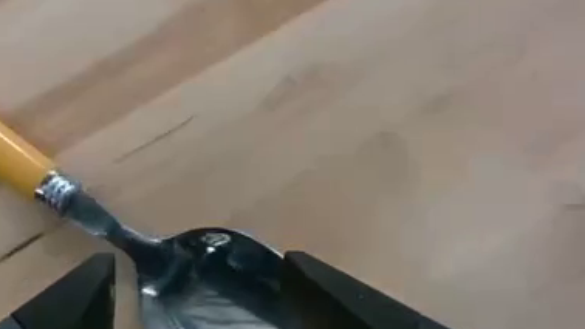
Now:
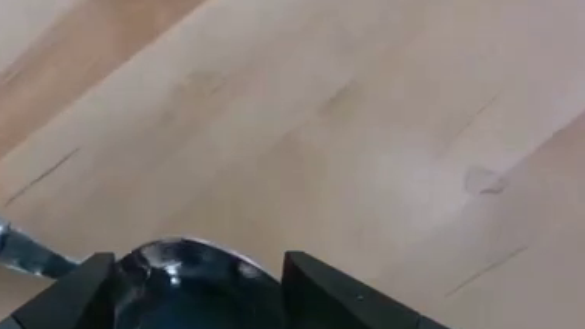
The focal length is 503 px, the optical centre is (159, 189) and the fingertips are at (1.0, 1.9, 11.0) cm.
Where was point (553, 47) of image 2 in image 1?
out of view
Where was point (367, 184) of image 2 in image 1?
[450, 189]
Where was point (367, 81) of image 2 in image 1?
[463, 93]
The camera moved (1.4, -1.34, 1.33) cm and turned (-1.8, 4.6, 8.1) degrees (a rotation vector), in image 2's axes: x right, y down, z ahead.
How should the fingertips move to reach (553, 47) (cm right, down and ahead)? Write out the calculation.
In image 1: out of view, so can't triangulate
Estimated depth: about 12.7 cm
Right of the camera: about 10.1 cm
Down from the camera: about -3.7 cm
From the fingertips = (right, down, depth) - fingertips = (10.1, -3.7, 12.7) - (1.0, 1.9, 11.0) = (9.1, -5.6, 1.7) cm
Between the fingers? no
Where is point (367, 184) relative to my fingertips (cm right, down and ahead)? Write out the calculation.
In image 1: (450, 189)
Lens distortion: small
With the camera's turn undone = (450, 189) rotated by (1.8, -4.6, -8.1) degrees = (395, 137)
Parallax in y = 137 - 184 = -47 px
Pixels from centre = 137 - 189 = -52 px
Depth = (focal length * move down - pixels from centre * move ahead) / parallax = (503 * (-1.34) - (-52) * 1.33) / (-47) = (-674.02 - (-69.16)) / (-47) = -604.86 / (-47) = 12.9 cm
Right of the camera = (x - centre x) * depth / focal length = (367 - 159) * 12.9 / 503 = 5.3 cm
Down from the camera = (y - centre y) * depth / focal length = (184 - 189) * 12.9 / 503 = -0.1 cm
From the fingertips = (right, down, depth) - fingertips = (5.3, -0.1, 12.9) - (1.0, 1.9, 11.0) = (4.3, -2.0, 1.9) cm
Between the fingers? no
